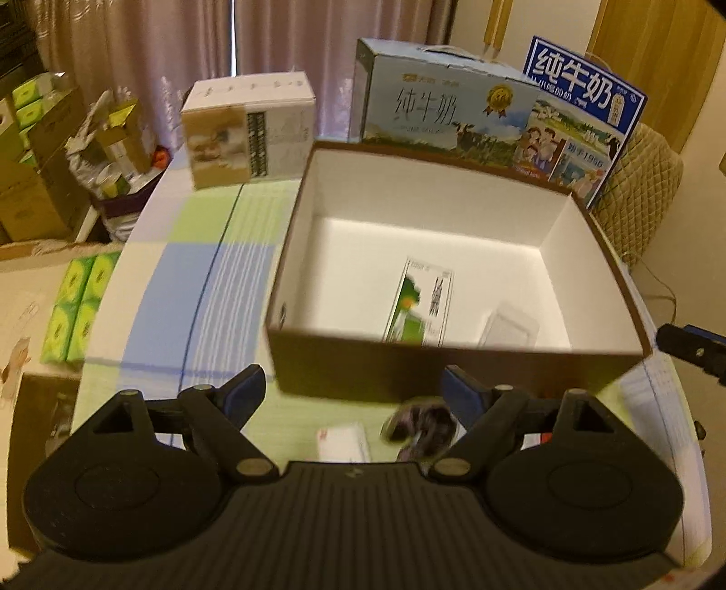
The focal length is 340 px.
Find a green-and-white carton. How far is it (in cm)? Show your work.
Position in the image: (420, 307)
Edge pixels: (394, 298), (447, 313)
Size in pixels = sqrt((447 - 394)^2 + (313 - 298)^2) = 55 px
Actual size ≈ 5.6 cm
Distance from the camera = focal length * actual size / size in pixels = 340 * 5.6 / 55 = 34.6 cm
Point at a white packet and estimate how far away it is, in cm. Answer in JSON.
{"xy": [343, 443], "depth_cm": 24.8}
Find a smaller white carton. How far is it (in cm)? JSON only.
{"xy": [247, 130], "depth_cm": 40.6}
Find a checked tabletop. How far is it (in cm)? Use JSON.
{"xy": [195, 291], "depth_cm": 35.4}
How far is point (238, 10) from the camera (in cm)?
89.3
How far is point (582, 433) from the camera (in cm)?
6.1
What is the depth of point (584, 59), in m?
0.363
